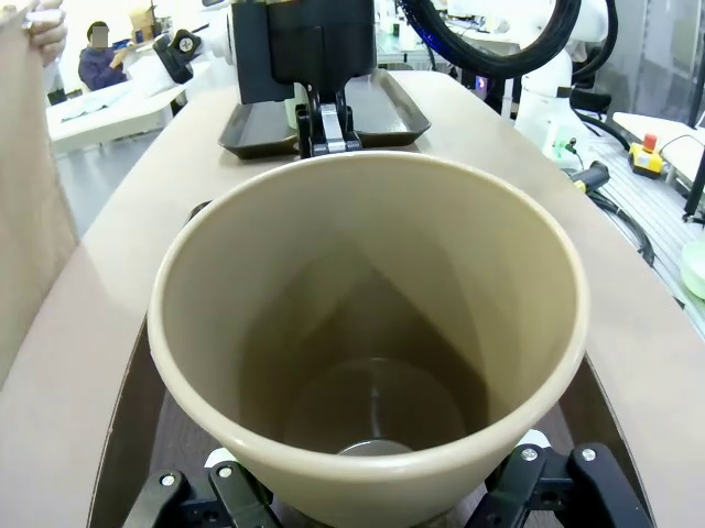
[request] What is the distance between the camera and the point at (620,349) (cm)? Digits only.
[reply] 25.0
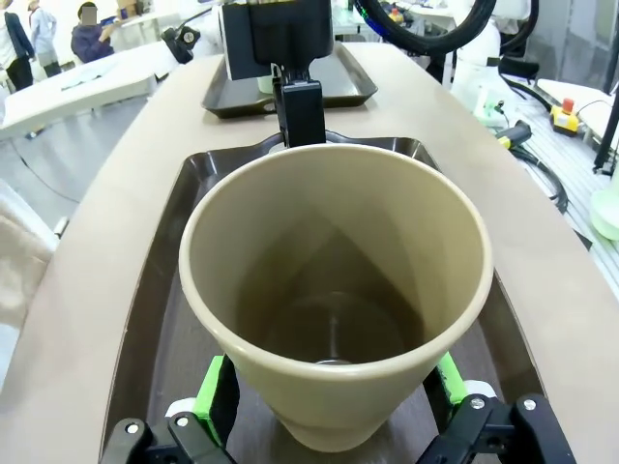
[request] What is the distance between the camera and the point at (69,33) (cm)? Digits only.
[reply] 355.5
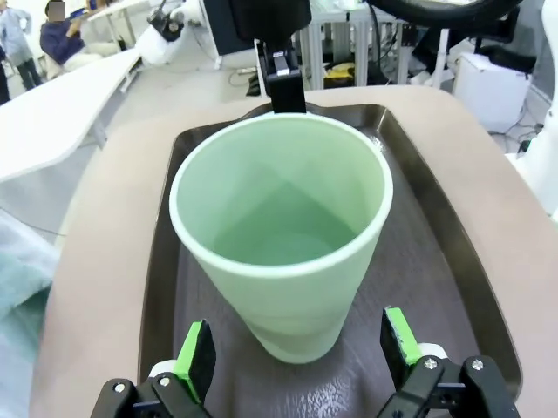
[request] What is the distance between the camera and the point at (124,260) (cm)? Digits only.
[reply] 30.4
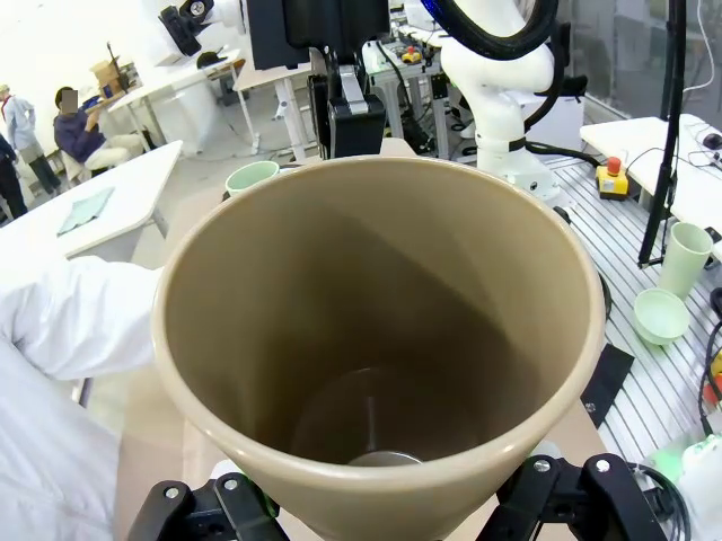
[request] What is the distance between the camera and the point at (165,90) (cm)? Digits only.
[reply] 328.1
